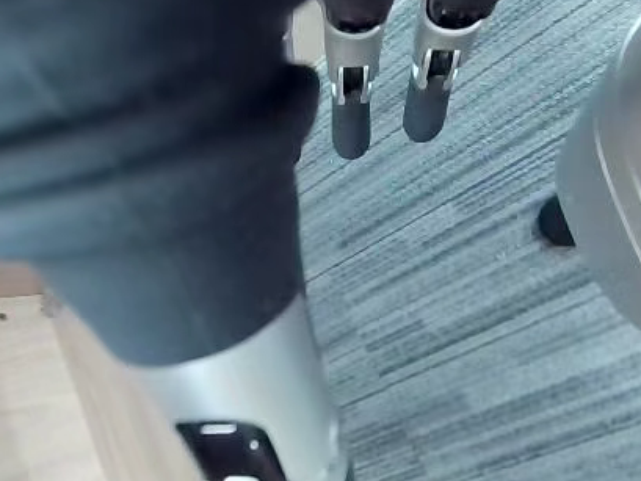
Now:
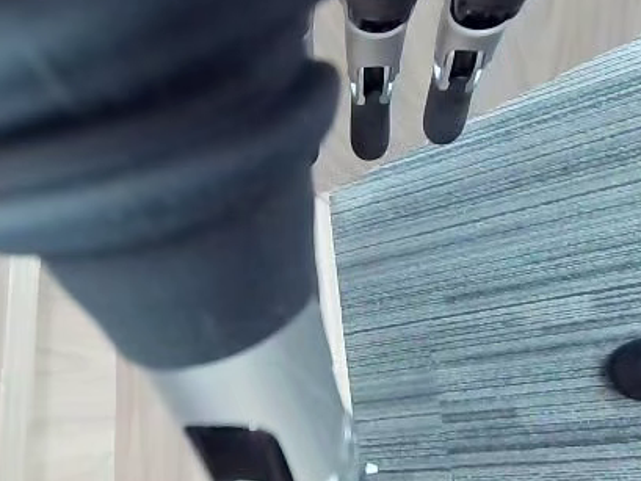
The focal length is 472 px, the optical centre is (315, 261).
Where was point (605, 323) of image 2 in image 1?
[472, 222]
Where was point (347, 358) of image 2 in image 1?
hidden
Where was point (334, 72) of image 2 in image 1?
on the gripper
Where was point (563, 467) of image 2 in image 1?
[471, 356]
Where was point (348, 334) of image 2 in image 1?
hidden
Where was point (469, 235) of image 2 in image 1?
[342, 182]
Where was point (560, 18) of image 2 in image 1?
out of view
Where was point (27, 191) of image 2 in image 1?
on the gripper
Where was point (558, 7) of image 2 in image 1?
out of view
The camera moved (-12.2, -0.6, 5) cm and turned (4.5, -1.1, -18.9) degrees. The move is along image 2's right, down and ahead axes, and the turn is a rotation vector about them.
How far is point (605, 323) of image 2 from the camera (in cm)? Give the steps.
Same point in image 1: (472, 222)
Lens distortion: small
With the camera's turn undone = (472, 222) rotated by (-4.5, 1.1, 18.9) degrees = (480, 313)
Parallax in x = 480 − 605 = -125 px
Pixels from centre = 480 − 315 = 165 px
Depth = (focal length × move right − pixels from centre × move ahead) / parallax = (472 × (-12.2) − 165 × 5) / (-125) = (-5758.4 − 825) / (-125) = -6583.4 / (-125) = 52.7 cm
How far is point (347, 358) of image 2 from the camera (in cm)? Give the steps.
Same point in image 1: hidden, so can't triangulate
Estimated depth ≈ 64.0 cm
